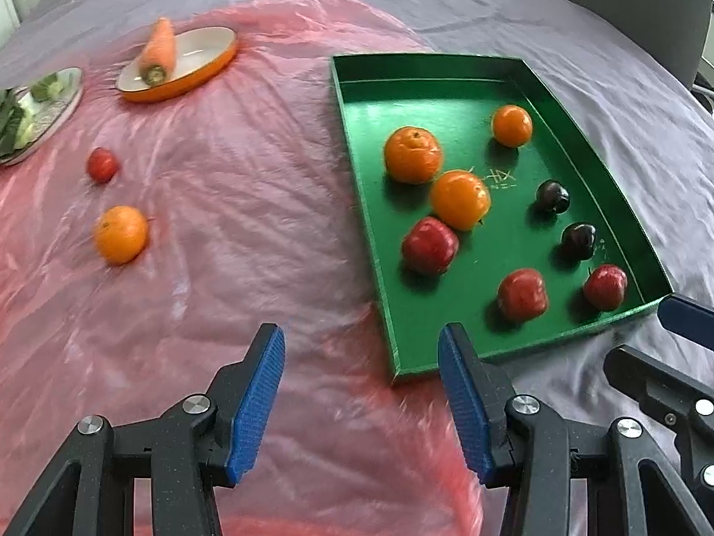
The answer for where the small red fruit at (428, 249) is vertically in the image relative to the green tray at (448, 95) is down.
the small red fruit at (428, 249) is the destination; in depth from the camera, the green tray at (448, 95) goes closer
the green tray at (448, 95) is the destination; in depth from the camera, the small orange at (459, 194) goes farther
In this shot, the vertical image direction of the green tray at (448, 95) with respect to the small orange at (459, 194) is up.
